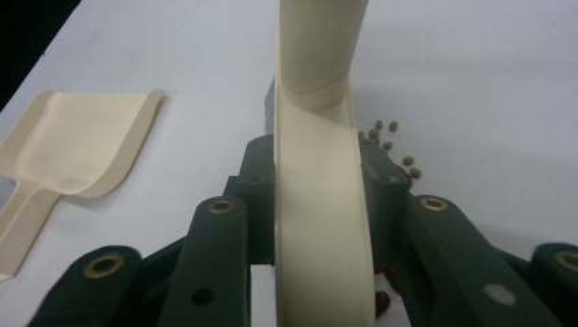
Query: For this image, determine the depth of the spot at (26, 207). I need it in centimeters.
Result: 23.1
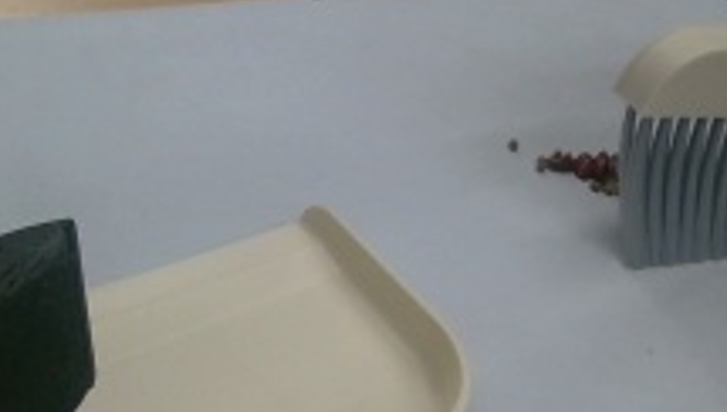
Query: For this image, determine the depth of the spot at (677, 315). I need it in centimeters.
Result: 28.8
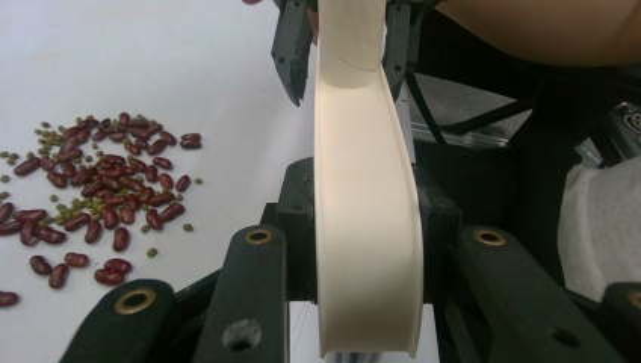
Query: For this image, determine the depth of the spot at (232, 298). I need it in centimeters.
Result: 5.8
